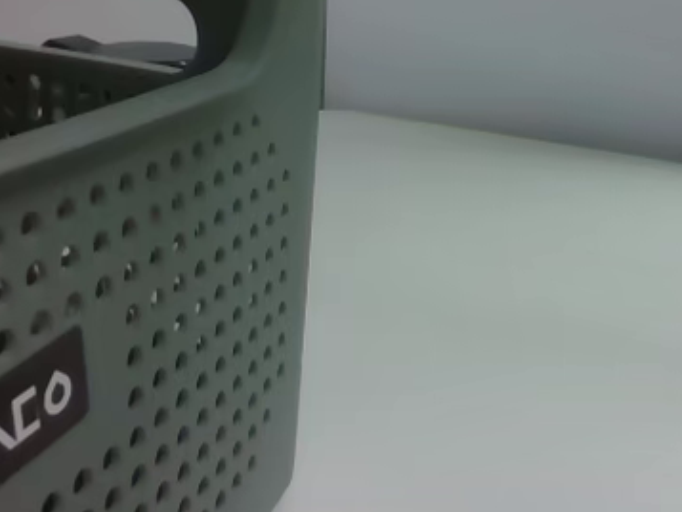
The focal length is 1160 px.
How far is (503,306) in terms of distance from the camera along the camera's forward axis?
1.772 feet

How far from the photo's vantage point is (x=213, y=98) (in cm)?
26.0

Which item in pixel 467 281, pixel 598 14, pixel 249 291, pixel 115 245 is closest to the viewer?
pixel 115 245

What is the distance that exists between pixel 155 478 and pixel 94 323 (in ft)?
0.176

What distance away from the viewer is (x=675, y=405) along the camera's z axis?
0.455 meters

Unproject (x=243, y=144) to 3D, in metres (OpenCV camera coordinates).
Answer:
(-0.025, -0.028, 0.294)

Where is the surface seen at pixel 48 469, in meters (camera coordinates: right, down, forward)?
(-0.059, 0.043, 0.241)

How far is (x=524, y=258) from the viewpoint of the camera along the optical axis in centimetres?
59.6

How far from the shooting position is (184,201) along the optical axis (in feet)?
0.893

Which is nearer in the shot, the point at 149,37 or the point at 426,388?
the point at 426,388

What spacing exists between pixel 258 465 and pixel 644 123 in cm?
53.2

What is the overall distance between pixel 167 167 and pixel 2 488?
3.00 inches

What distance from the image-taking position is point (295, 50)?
31.3cm

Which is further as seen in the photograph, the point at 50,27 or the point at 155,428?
the point at 50,27

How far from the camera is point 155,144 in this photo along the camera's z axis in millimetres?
254

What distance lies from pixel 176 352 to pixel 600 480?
185 millimetres

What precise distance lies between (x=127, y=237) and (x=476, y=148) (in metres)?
0.560

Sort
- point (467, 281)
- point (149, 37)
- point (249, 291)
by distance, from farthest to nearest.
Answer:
point (149, 37) → point (467, 281) → point (249, 291)

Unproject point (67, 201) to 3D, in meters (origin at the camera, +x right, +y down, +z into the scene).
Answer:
(-0.053, -0.011, 0.231)

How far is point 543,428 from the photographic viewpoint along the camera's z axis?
43.4 centimetres

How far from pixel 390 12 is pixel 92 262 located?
0.628 m

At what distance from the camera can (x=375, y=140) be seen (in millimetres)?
797

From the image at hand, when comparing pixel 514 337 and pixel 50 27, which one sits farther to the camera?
pixel 50 27
